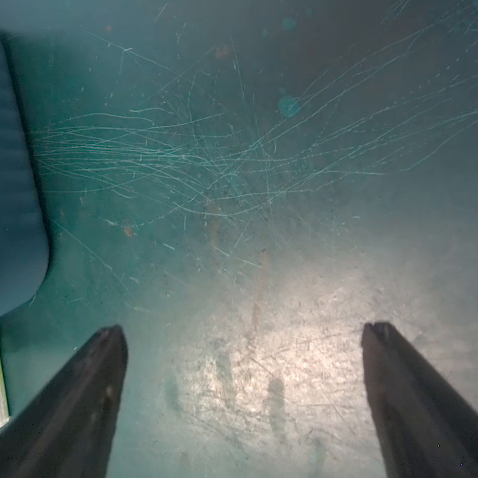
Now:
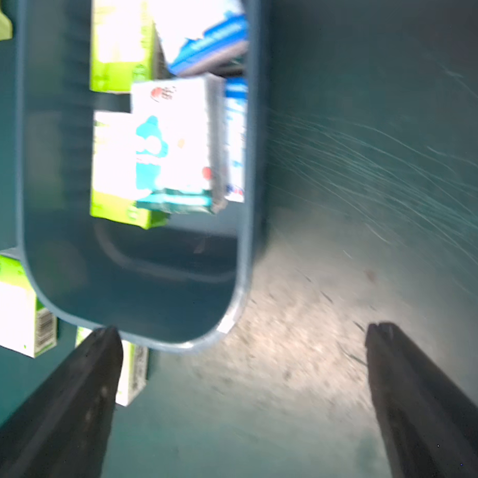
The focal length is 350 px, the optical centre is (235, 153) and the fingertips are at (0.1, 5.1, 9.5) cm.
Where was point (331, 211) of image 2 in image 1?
[90, 192]
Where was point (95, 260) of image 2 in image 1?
out of view
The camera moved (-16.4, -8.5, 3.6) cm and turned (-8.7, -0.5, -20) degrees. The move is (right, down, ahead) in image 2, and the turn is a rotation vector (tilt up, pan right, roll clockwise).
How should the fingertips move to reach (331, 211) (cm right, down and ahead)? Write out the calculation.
In image 1: (90, 192)
Lens distortion: small
With the camera's turn undone = (90, 192) rotated by (8.7, 0.5, 20) degrees = (97, 88)
Disparity in x = 97 - 331 = -234 px
Pixels from centre = 97 - 235 = -138 px
Depth = (focal length * move right - pixels from centre * move ahead) / disparity = (350 * (-16.4) - (-138) * 3.6) / (-234) = (-5740 - (-496.8)) / (-234) = -5243.2 / (-234) = 22.4 cm
Right of the camera: about 6.1 cm
Down from the camera: about 3.5 cm
From the fingertips = (right, down, depth) - fingertips = (6.1, 3.5, 22.4) - (0.1, 5.1, 9.5) = (6.0, -1.6, 12.9) cm
If I closed now, would that point be between the fingertips? no
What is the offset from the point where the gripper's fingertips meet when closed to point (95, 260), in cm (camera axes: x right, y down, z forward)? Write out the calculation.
In image 1: out of view, so can't triangulate
Depth by eye: about 26.3 cm
Right of the camera: about -10.6 cm
Down from the camera: about 7.5 cm
From the fingertips = (right, down, depth) - fingertips = (-10.6, 7.5, 26.3) - (0.1, 5.1, 9.5) = (-10.7, 2.4, 16.8) cm
If I closed now, would that point be between the fingertips? no
